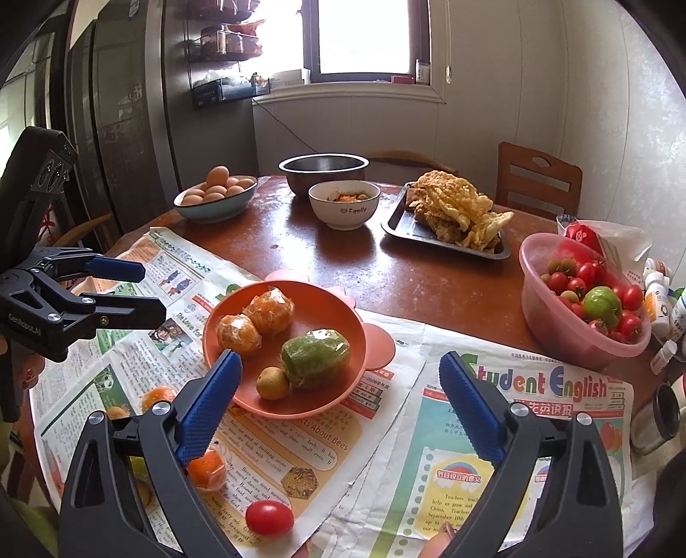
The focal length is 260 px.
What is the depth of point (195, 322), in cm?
25.5
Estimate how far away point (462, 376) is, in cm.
9.1
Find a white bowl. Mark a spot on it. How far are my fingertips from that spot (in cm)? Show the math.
Where the fingertips would meet: pixel (341, 356), depth ≈ 12.9 cm
White bowl: pixel (341, 216), depth ≈ 37.7 cm
Ahead = object depth - fingertip depth = 37.7 - 12.9 = 24.8 cm
Right of the fingertips ≈ 0.2 cm
Down from the fingertips ≈ -13.5 cm
Distance = √(ahead² + right² + down²) = √(24.8² + 0.2² + (-13.5)²) = 28.2 cm
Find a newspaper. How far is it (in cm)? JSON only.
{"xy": [334, 448], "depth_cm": 16.2}
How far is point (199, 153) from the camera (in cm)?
81.7
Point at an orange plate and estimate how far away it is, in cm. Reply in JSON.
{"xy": [320, 308], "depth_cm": 25.7}
